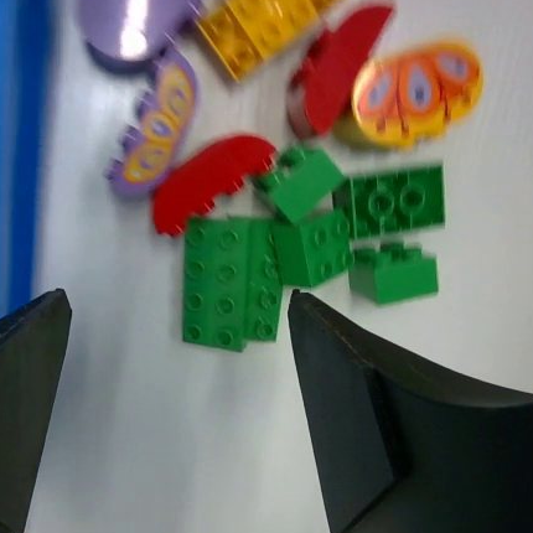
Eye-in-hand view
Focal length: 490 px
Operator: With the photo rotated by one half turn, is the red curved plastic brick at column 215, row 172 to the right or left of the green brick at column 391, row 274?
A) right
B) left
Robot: A
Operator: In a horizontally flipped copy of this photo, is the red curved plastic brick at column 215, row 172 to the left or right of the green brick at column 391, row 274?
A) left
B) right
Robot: B
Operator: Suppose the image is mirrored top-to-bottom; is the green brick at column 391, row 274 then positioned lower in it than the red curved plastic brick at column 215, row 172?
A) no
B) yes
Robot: A
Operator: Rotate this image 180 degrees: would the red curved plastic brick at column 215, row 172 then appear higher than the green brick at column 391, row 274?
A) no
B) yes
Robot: A
